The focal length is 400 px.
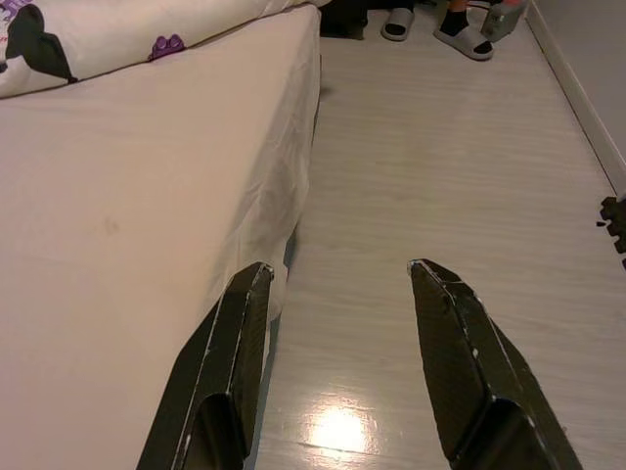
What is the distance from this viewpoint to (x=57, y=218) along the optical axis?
0.485 m

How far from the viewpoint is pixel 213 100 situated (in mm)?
669

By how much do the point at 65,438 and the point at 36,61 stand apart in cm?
60.9

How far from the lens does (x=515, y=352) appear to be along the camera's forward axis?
0.245ft

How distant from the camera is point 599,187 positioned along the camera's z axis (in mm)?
1111

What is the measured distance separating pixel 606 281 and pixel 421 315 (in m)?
1.058

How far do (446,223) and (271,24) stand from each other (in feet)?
2.063

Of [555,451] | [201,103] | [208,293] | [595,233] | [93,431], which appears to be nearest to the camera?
[555,451]

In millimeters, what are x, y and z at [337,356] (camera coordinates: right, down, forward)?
(50, 252, 818)

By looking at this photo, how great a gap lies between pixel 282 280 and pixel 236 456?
612mm

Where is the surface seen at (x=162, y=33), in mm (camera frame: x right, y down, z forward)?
(-288, -382, 764)

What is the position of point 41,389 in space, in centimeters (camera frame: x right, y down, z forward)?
(-24.4, 14.0, 35.9)

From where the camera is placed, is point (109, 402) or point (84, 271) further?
point (84, 271)

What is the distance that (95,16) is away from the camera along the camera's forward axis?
71.0cm

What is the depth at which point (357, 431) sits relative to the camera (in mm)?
737

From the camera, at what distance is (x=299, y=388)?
0.781m

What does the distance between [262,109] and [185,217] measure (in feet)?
0.861

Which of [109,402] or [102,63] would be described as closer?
[109,402]

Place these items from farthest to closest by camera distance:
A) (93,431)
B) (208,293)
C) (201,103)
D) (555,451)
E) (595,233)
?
(595,233) → (201,103) → (208,293) → (93,431) → (555,451)

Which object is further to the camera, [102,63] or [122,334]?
[102,63]

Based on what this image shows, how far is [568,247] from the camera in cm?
98.1

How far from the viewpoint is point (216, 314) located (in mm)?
83

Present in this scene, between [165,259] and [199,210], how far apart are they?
8.0cm
